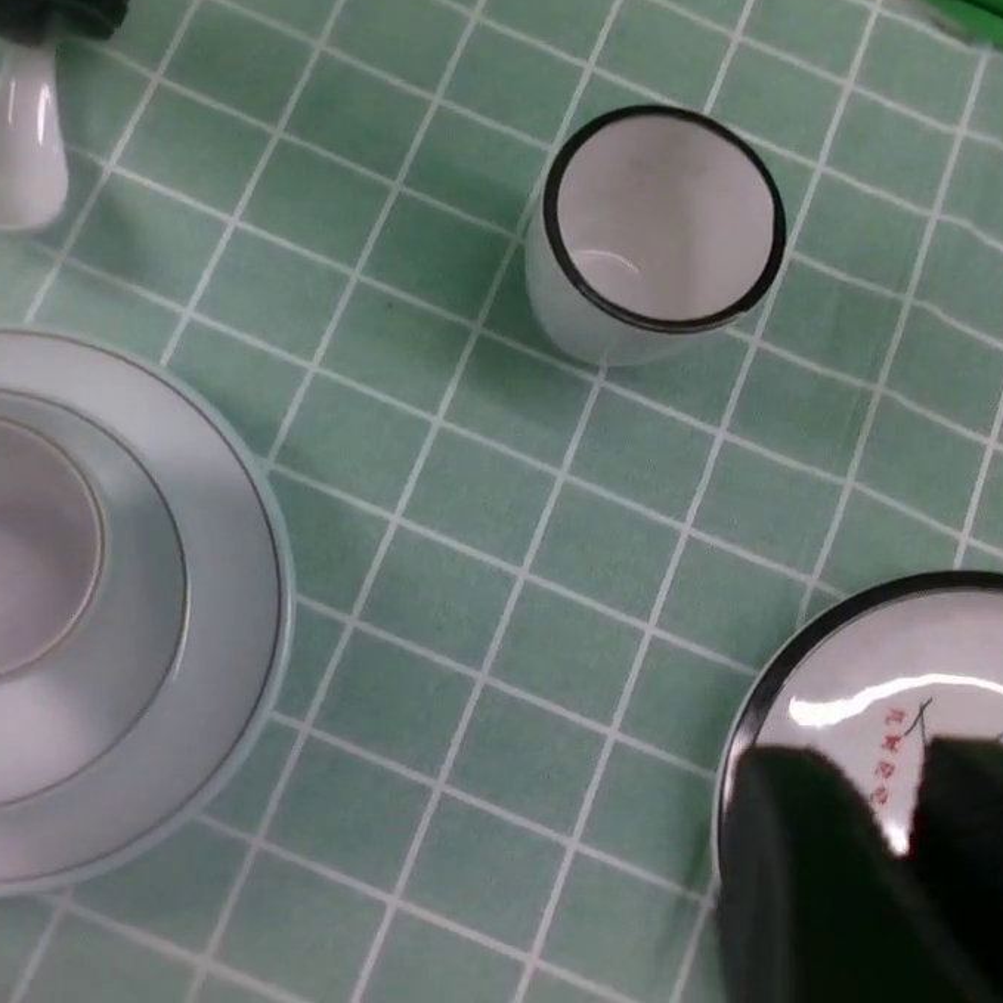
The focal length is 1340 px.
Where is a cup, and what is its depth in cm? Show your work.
Location: (661, 225)
Edge pixels: (527, 291), (764, 167)
Size in the image = sqrt((764 - 527)^2 + (291 - 167)^2) = 267 px
Real size: about 8.4 cm
Depth = focal length * real size / size in the image = 1340 * 8.4 / 267 = 42.2 cm
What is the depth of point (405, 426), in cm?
47.0
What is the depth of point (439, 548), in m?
0.461
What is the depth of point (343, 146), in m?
0.493
